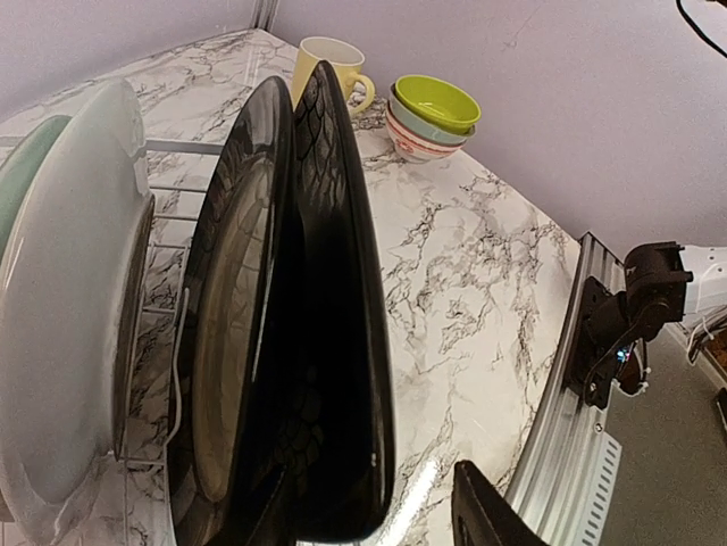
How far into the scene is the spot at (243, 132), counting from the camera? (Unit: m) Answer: around 0.177 metres
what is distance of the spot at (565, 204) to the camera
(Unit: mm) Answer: around 561 millimetres
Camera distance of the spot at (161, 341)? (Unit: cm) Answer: around 26.2 centimetres
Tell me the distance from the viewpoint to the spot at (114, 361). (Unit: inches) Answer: around 3.9 inches
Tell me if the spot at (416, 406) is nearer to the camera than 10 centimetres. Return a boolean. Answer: false
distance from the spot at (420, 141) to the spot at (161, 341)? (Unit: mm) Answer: around 349 millimetres
